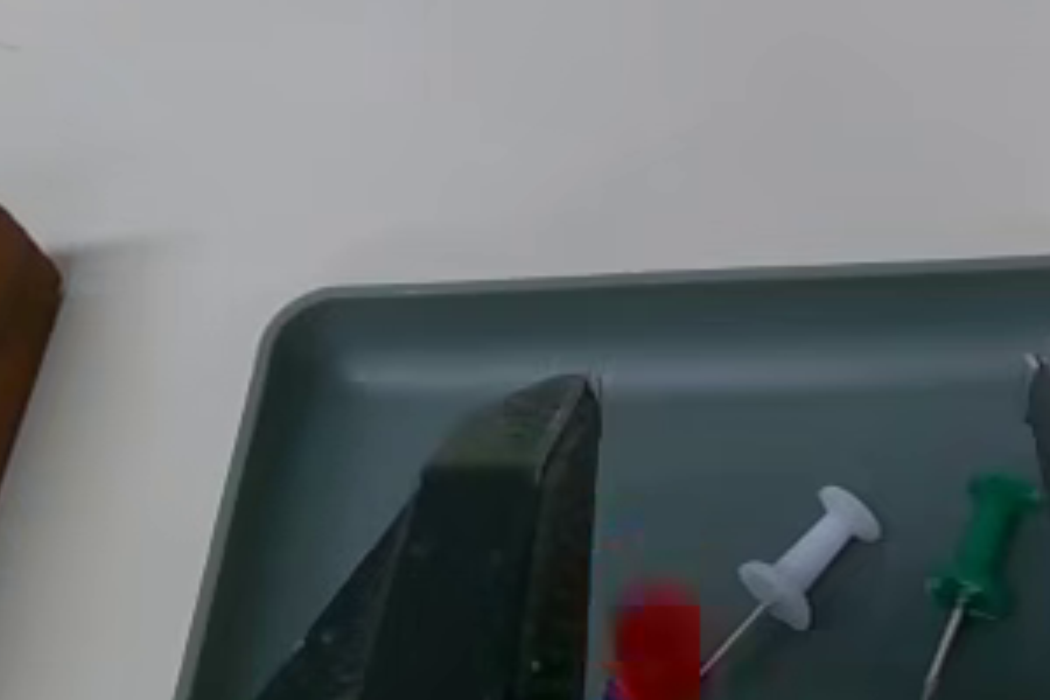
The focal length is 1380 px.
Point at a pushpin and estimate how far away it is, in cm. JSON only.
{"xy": [782, 582], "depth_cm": 14.3}
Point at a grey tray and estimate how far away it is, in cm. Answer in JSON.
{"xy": [813, 372], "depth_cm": 16.0}
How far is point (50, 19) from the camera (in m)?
0.214
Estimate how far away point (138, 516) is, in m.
0.159
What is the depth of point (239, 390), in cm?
16.9
